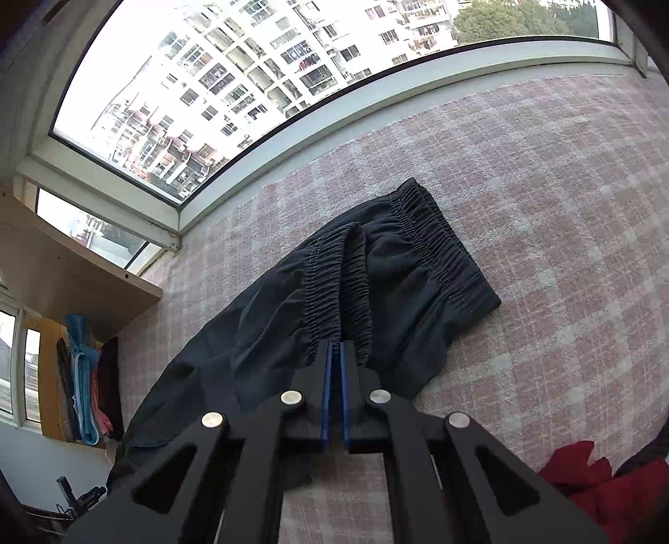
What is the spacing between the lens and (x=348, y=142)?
25.4 centimetres

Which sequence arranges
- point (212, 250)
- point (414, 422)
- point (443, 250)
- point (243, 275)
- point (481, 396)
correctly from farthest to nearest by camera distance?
point (212, 250)
point (243, 275)
point (443, 250)
point (481, 396)
point (414, 422)

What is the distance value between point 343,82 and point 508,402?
363 mm

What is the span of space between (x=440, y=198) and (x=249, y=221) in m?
0.221

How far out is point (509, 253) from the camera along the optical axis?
0.144m

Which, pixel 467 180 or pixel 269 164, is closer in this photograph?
pixel 467 180

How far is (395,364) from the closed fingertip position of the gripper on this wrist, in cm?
4.3

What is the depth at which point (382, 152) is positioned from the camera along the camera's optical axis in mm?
226

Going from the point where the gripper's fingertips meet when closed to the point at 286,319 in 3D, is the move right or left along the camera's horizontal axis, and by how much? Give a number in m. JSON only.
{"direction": "left", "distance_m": 0.032}

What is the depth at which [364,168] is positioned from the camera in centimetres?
23.1

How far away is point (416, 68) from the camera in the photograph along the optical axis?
22.2cm

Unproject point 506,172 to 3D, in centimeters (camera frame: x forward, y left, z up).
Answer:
(15.8, -13.4, 8.4)

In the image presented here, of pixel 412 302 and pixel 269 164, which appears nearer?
pixel 412 302

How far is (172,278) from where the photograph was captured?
1.239 ft

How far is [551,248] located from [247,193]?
0.346 meters

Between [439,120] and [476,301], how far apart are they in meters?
0.181

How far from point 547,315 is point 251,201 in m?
0.333

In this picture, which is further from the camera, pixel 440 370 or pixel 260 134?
pixel 260 134

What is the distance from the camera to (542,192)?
138 millimetres

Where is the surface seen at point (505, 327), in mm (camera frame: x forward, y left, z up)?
(133, -105, -30)

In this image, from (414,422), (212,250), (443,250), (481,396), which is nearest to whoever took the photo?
(414,422)

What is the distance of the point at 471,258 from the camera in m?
0.150

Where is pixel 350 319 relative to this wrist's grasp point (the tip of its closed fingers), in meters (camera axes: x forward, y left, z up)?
(0.017, -0.007, 0.013)

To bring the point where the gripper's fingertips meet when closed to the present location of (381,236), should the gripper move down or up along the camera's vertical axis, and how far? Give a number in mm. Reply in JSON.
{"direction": "up", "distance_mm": 67}

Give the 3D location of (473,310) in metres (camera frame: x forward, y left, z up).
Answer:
(0.141, -0.084, -0.019)

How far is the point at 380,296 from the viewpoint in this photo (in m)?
0.166

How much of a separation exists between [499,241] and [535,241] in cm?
2.8
